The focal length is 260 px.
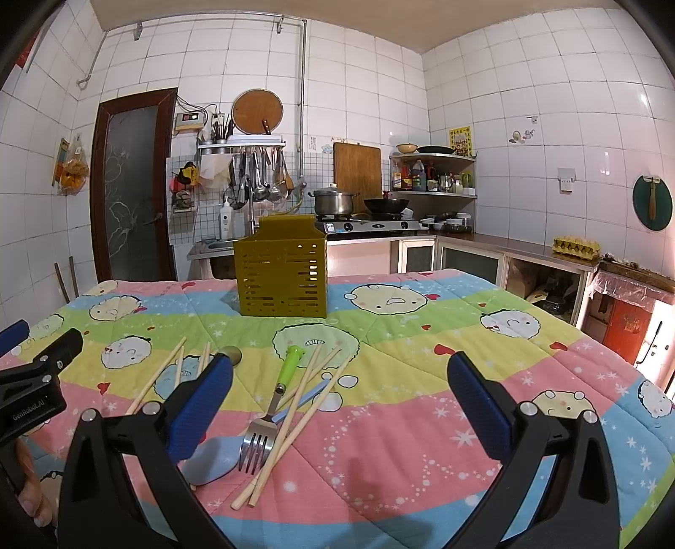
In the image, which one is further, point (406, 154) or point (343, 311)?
point (406, 154)

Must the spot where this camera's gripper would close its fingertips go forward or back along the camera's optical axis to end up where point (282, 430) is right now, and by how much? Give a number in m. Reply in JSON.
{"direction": "forward", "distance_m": 0.058}

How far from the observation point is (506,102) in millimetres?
1398

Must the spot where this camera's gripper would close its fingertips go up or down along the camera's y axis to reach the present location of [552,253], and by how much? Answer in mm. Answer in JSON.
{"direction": "up", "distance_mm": 173}

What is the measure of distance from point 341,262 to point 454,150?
4.841 feet

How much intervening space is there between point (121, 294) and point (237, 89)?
1.672 meters

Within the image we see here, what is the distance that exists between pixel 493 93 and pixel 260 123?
1896 mm

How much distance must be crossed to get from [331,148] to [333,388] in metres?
1.931

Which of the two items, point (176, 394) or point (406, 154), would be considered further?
point (406, 154)

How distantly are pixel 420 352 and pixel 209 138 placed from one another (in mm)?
1763

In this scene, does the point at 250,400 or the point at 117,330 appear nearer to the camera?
the point at 250,400

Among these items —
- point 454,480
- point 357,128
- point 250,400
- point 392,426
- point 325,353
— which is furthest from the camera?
point 357,128

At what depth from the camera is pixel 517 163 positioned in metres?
1.500

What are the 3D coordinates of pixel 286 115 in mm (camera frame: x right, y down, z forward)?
(-383, -1187, 1613)

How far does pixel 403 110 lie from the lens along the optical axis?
2.042 meters

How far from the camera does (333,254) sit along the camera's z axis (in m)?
1.456

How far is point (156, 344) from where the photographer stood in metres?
0.311

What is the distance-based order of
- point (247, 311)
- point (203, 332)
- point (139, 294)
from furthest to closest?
1. point (139, 294)
2. point (247, 311)
3. point (203, 332)

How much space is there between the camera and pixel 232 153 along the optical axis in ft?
4.732

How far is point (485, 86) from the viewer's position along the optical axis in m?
1.507

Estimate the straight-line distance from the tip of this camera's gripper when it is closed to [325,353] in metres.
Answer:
0.198

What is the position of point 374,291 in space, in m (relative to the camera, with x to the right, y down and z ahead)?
(0.073, 0.028, 0.520)

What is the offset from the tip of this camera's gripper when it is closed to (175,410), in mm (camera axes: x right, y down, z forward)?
(-52, 5, -68)

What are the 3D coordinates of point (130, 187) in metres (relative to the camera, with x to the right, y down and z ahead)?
(-1.412, -0.607, 1.262)

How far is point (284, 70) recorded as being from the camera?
58.89 inches

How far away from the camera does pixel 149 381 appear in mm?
228

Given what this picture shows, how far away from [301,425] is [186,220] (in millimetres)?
1707
